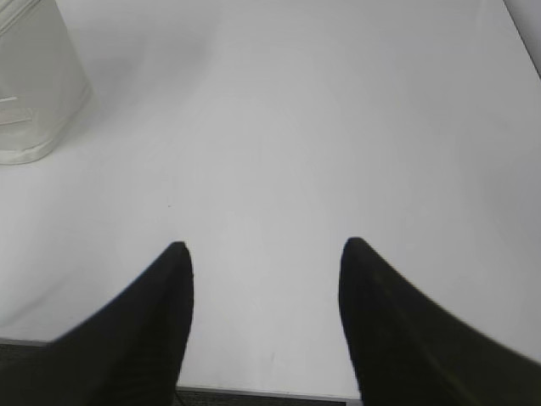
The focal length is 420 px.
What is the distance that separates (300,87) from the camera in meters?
0.458

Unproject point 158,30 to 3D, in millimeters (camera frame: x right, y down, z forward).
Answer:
(-141, -218, 521)

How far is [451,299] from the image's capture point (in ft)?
1.095

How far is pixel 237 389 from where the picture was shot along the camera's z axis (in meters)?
0.309

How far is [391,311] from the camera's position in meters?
0.082

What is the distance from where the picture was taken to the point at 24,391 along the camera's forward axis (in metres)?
0.059

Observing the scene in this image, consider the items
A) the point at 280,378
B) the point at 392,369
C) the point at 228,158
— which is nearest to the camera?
the point at 392,369

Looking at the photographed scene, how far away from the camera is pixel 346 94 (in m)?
0.448

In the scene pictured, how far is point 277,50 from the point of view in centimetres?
49.1

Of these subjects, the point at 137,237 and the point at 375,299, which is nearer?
the point at 375,299

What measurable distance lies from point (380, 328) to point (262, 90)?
0.403m

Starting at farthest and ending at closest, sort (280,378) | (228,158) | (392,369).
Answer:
1. (228,158)
2. (280,378)
3. (392,369)

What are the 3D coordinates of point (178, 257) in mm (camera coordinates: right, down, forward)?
(-23, 14, 106)

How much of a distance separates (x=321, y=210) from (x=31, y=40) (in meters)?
0.285

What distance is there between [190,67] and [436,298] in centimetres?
35.7

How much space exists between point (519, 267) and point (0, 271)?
437 mm

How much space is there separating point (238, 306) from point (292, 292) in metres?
0.045

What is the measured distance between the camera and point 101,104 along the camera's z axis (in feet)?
1.514

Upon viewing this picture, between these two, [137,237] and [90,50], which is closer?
[137,237]

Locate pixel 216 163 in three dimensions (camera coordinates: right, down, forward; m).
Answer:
(-0.053, -0.039, 0.411)

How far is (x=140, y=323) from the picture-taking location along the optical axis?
79 millimetres

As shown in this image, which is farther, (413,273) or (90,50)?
(90,50)

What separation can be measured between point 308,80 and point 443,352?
426mm
